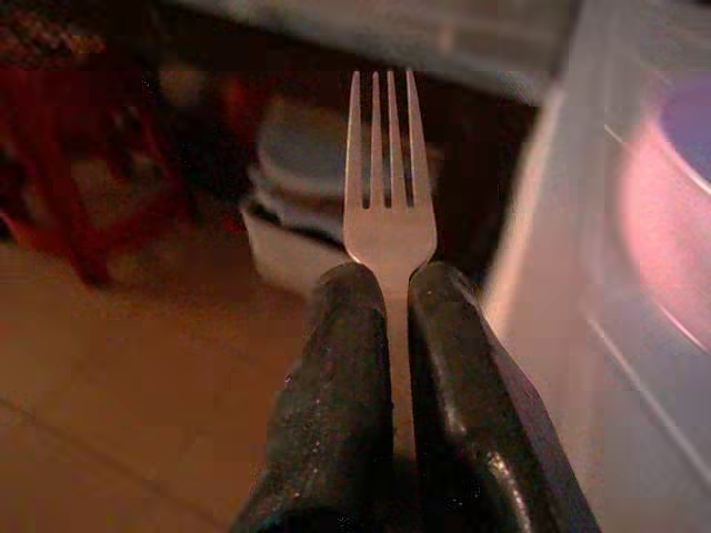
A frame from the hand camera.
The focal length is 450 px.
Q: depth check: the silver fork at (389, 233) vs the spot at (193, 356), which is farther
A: The spot at (193, 356) is the more distant one.
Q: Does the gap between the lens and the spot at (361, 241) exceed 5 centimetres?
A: Yes.
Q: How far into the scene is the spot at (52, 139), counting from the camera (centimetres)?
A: About 83.5 centimetres from the camera.
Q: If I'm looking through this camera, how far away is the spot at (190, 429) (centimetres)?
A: Estimated at 81.7 centimetres.
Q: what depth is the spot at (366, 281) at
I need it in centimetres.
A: Close to 8.2 centimetres.
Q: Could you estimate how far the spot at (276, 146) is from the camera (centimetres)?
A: Roughly 89.6 centimetres.
